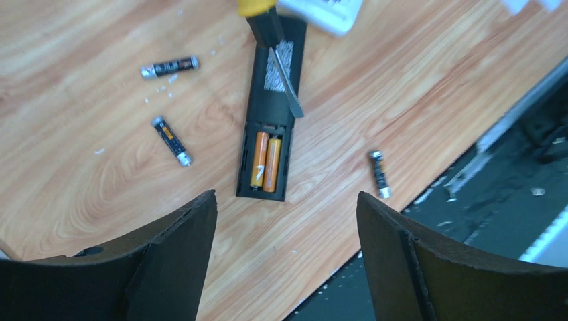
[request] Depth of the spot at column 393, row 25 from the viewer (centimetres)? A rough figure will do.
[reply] 27
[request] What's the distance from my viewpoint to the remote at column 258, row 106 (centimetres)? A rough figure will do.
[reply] 23
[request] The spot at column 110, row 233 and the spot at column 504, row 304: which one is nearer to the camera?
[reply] spot at column 504, row 304
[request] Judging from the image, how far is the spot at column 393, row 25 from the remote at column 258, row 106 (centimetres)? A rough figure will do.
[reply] 15
